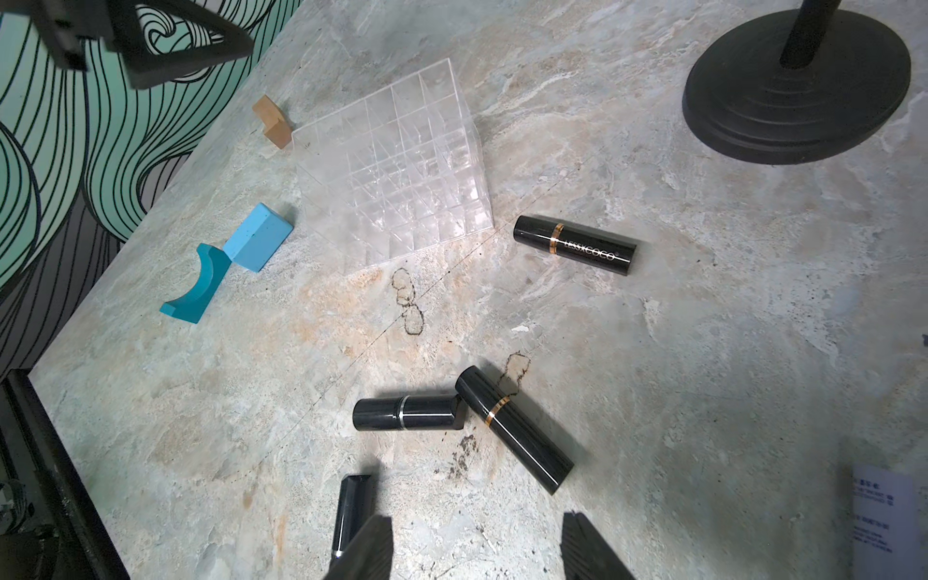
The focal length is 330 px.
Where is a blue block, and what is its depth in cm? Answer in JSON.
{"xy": [262, 232], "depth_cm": 29.4}
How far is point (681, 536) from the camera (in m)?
0.156
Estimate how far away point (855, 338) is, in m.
0.150
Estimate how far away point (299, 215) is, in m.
0.309
